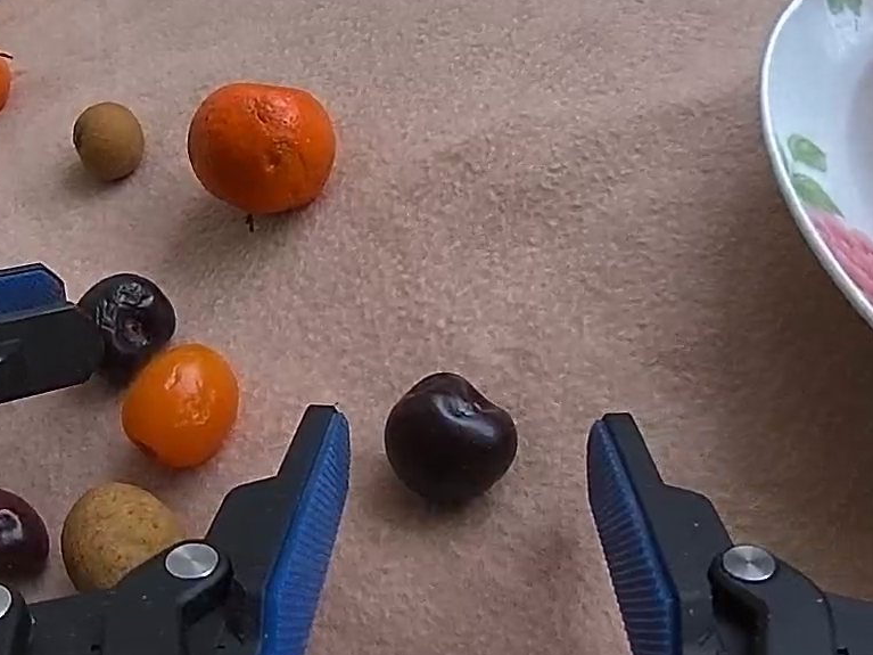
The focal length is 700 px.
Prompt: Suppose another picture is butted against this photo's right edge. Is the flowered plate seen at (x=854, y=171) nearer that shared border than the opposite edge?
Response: yes

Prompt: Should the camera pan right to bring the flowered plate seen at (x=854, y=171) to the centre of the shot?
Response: yes

